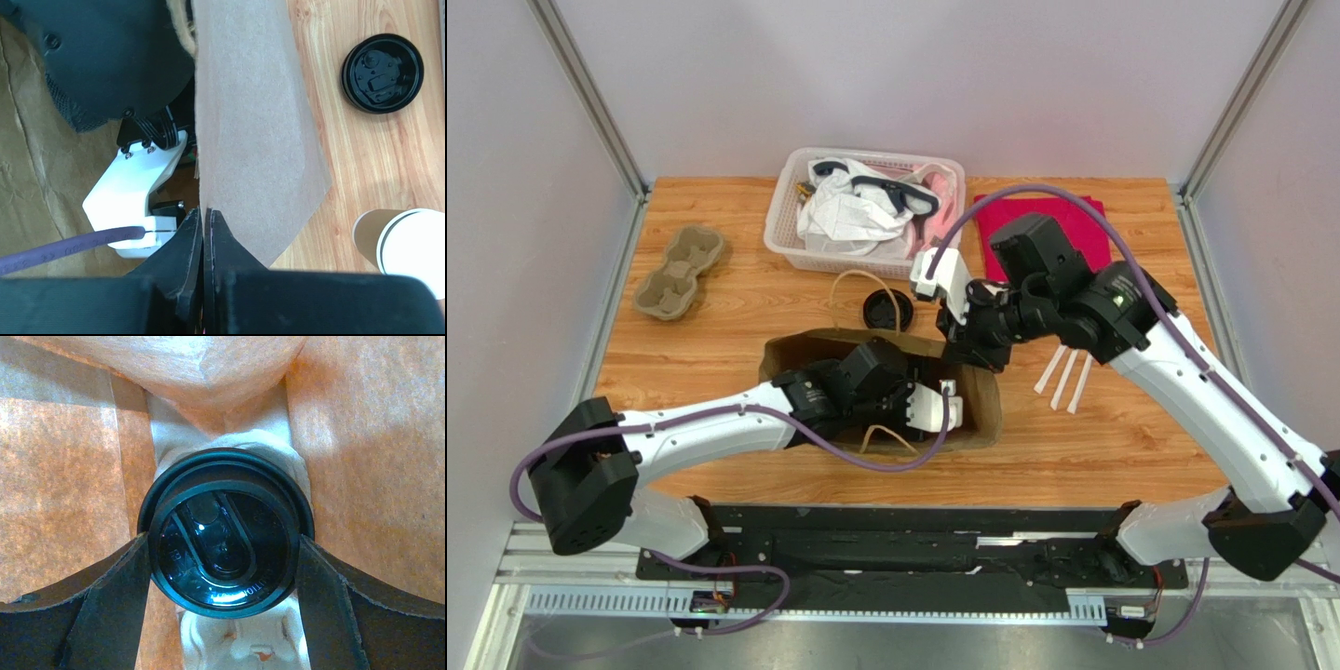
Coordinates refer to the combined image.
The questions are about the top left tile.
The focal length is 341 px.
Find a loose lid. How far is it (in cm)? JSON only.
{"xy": [382, 73], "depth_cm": 40.4}
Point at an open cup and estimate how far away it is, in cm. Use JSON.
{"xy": [420, 250], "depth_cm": 32.5}
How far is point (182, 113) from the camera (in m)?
0.21
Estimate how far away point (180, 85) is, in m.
0.13
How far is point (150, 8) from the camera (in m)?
0.11
